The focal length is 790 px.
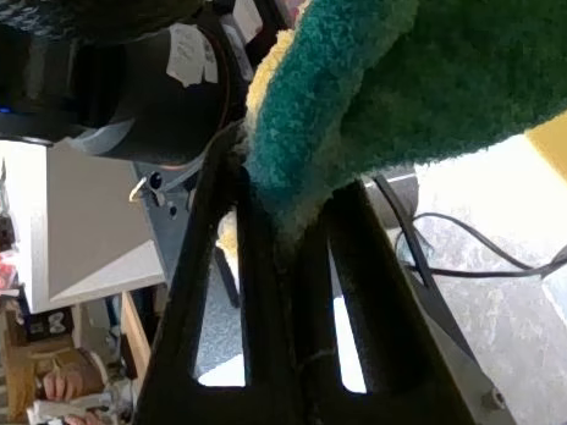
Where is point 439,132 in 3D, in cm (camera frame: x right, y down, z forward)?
(2.1, -1.1, 11.2)

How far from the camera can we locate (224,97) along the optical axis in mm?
438

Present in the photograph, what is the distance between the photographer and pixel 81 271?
1.614 meters

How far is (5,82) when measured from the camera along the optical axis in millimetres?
340

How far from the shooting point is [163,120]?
41.3cm

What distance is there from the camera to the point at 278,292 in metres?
0.098

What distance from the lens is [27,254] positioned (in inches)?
63.59

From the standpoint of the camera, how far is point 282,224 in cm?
10.6

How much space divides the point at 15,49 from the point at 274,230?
0.901ft

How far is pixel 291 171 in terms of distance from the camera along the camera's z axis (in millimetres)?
104

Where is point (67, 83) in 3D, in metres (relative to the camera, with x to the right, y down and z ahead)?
(-0.104, -0.062, 0.366)

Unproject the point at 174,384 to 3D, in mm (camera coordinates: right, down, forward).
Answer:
(-12, 18, 84)

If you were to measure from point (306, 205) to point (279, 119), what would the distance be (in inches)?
0.48

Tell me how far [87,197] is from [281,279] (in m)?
1.502

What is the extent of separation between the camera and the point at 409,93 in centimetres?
11.0
